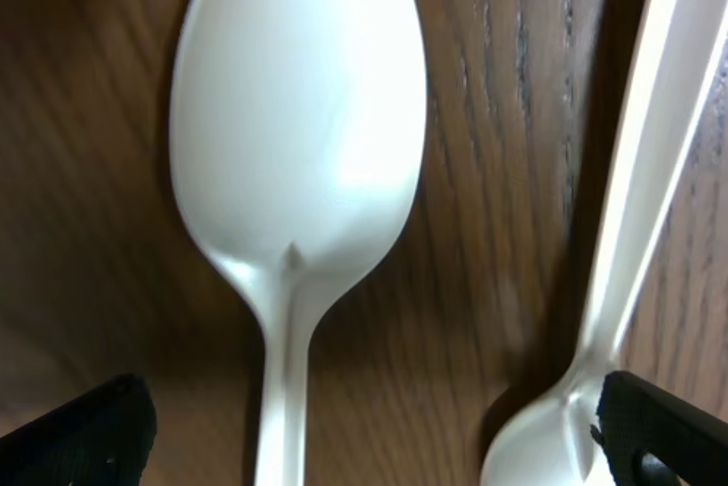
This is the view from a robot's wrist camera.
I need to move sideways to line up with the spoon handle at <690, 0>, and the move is 46 mm to the right.
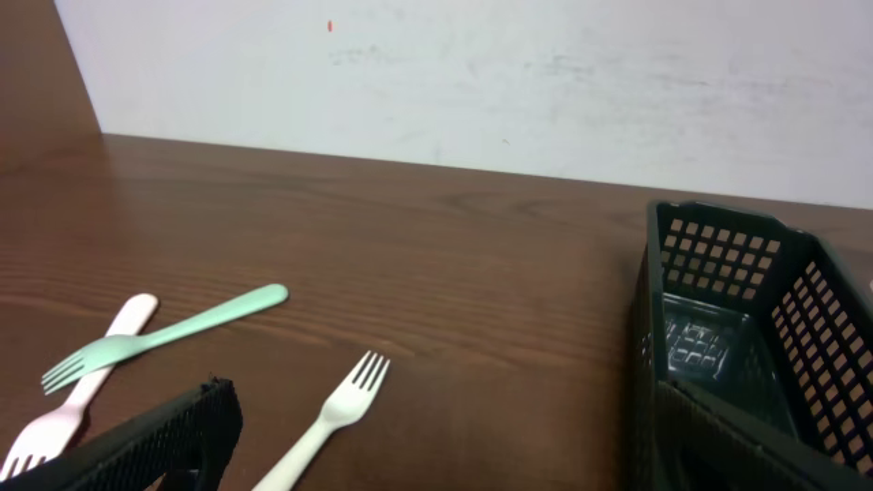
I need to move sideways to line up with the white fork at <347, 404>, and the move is 58 mm to the left.
